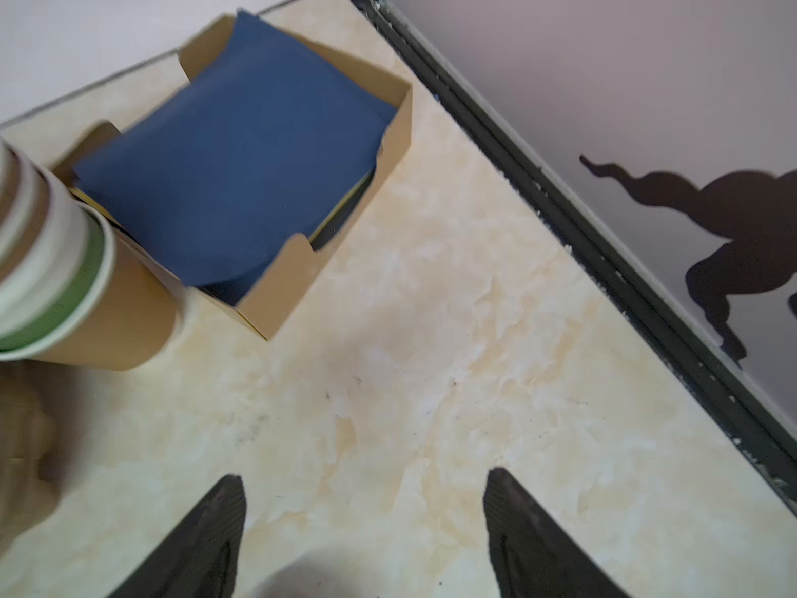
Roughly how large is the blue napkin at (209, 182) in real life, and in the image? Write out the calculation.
Real size ≈ 20.0 cm
Edges: (146, 250), (325, 60)
Size in pixels = √((325 - 146)² + (250 - 60)²) = 261 px
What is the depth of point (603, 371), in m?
0.23
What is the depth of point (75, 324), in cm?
17.0
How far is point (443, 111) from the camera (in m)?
0.33
